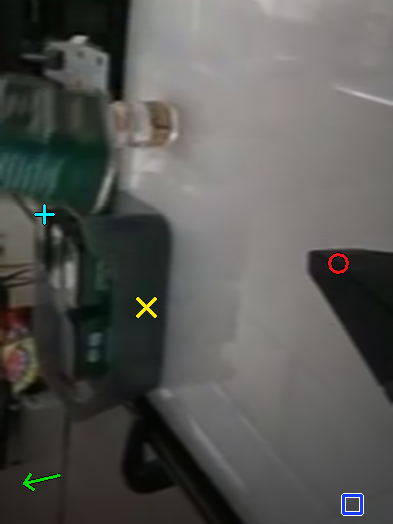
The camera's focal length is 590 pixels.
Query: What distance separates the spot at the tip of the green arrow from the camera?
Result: Around 4.653 m
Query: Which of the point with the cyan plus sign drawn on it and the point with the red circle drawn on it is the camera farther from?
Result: The point with the cyan plus sign drawn on it
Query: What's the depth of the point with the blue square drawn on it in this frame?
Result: Around 0.388 m
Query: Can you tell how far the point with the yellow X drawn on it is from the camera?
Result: Around 0.552 m
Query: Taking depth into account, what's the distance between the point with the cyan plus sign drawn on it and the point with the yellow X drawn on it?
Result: Around 0.135 m
